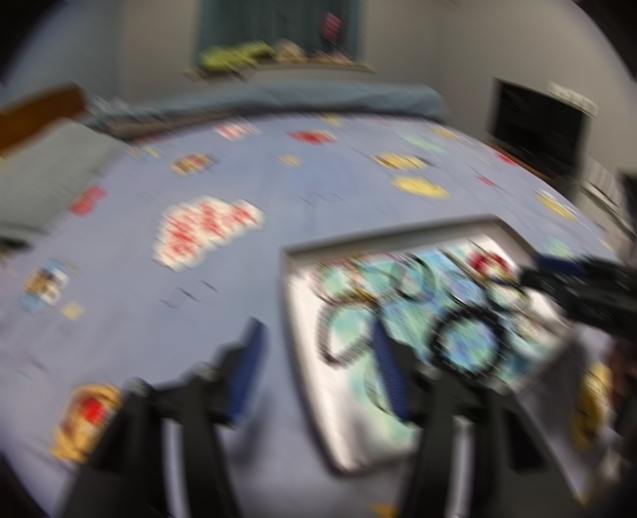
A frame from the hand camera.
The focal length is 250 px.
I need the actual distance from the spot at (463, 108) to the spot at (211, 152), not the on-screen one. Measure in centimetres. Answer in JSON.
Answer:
{"result_cm": 209.4}
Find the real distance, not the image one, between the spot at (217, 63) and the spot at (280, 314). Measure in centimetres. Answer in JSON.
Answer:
{"result_cm": 215.3}
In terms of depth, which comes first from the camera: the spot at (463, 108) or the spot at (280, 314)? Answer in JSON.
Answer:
{"result": "spot at (280, 314)"}
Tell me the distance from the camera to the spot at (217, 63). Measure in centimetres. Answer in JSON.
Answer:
{"result_cm": 135.5}
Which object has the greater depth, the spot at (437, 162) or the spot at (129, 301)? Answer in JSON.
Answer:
{"result": "spot at (437, 162)"}
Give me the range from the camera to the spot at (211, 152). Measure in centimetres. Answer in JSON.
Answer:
{"result_cm": 55.9}
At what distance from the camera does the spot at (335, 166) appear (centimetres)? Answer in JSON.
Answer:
{"result_cm": 46.9}
